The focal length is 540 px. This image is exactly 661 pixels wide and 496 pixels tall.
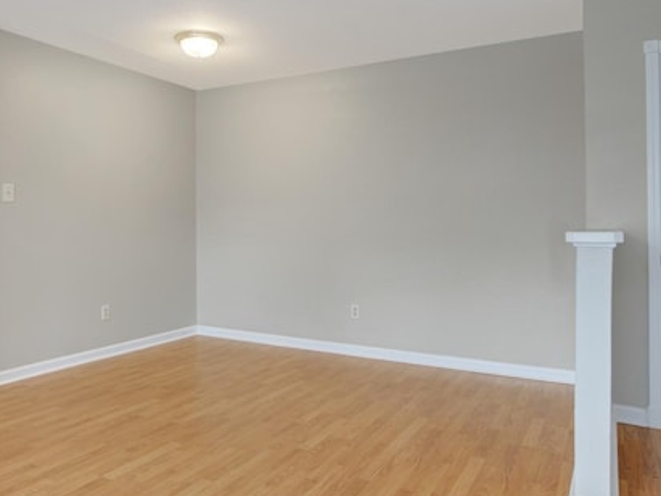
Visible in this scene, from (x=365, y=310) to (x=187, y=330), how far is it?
6.39ft

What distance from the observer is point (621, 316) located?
10.9 feet

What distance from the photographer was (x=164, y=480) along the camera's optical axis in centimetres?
246

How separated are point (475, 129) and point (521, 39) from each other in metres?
0.73

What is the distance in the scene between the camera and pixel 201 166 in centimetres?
557

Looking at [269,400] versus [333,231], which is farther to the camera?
[333,231]

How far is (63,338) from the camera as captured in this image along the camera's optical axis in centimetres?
424

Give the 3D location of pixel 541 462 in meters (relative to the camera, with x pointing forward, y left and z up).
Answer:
(2.76, -1.01, -1.03)

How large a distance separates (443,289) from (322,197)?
1.37 meters

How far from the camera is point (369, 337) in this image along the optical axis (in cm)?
479

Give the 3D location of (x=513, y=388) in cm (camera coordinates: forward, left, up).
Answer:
(393, -127, -97)

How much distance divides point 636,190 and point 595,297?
52.8 inches

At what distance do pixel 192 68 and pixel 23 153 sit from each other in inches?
64.2

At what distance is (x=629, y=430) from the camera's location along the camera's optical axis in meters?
3.24

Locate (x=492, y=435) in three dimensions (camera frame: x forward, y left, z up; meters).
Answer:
(3.10, -0.88, -1.02)

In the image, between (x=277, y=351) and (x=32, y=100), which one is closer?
(x=32, y=100)

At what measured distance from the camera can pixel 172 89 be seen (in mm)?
5242

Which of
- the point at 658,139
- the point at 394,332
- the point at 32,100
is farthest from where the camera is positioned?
the point at 394,332

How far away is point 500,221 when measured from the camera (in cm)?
421

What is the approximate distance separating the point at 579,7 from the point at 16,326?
446 cm

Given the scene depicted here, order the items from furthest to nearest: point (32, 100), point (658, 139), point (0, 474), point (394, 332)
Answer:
1. point (394, 332)
2. point (32, 100)
3. point (658, 139)
4. point (0, 474)

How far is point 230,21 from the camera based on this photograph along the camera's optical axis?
3583mm

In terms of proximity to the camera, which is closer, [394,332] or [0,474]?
[0,474]
